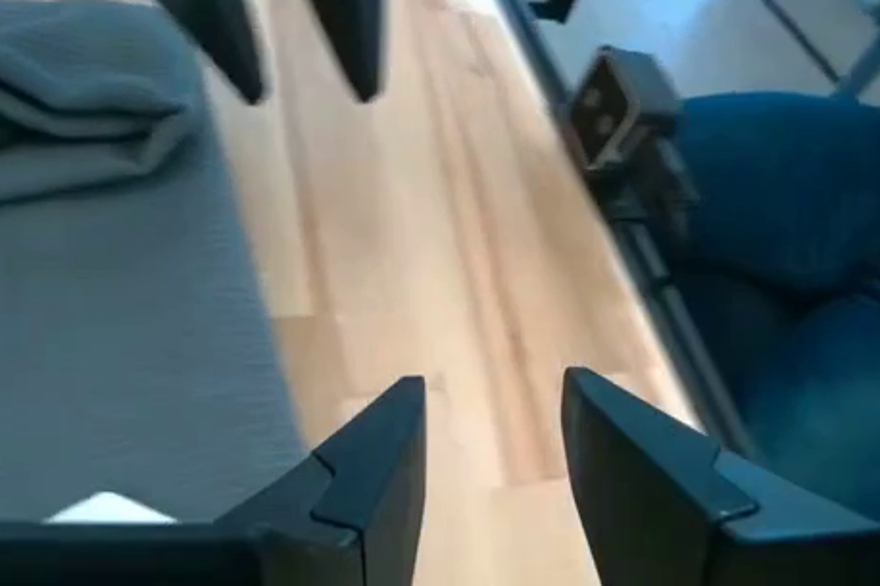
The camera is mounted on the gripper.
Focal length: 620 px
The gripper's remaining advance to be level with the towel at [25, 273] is 9.0 cm.
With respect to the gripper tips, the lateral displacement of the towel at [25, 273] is 14.0 cm left.
